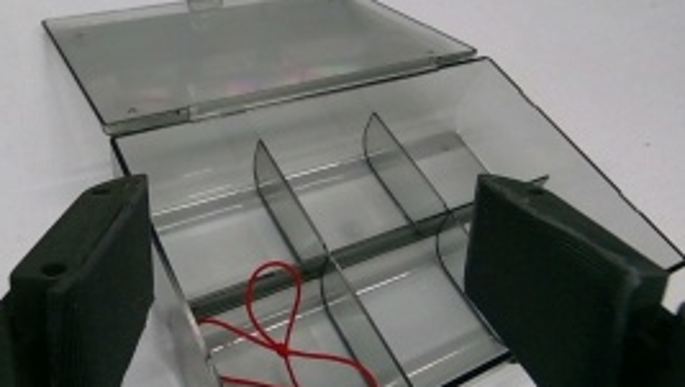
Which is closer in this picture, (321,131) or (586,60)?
(321,131)

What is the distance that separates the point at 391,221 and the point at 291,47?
0.115 m

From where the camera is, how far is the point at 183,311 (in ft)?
0.508

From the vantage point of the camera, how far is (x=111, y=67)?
253 millimetres

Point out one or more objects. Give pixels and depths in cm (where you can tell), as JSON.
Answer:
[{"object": "box", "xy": [552, 144], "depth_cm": 25.4}, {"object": "red cord", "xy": [286, 344]}]

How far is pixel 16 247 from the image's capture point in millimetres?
198

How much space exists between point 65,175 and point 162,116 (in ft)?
0.196

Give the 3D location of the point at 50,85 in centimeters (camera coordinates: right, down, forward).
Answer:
(-14.0, -5.2, 25.3)

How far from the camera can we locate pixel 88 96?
20.8 centimetres

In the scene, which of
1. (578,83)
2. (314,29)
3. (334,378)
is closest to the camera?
(334,378)

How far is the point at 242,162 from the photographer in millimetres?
239

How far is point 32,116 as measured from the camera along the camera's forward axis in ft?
0.782

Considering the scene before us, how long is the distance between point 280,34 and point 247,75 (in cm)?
4.5

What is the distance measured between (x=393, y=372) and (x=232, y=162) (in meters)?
0.110

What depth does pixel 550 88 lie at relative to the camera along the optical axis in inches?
13.70

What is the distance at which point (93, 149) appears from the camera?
0.236m

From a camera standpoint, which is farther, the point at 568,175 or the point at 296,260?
the point at 568,175

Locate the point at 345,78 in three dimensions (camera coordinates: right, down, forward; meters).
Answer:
(0.000, -0.048, 0.236)
